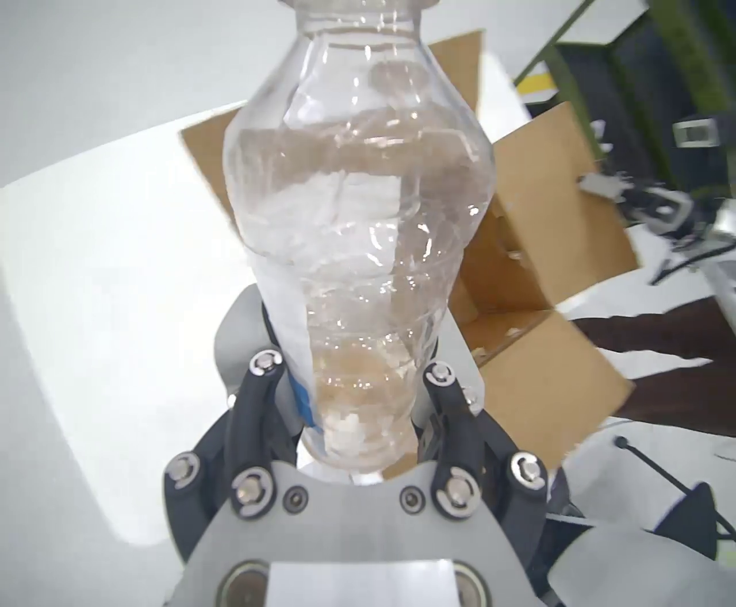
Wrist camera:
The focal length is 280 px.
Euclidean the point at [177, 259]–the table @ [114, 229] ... 11 centimeters
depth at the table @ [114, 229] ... 40 centimeters
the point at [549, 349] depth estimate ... 31 centimeters
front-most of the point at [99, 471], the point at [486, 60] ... The point at [99, 471]
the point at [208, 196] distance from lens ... 43 centimeters
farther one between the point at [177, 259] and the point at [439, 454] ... The point at [177, 259]
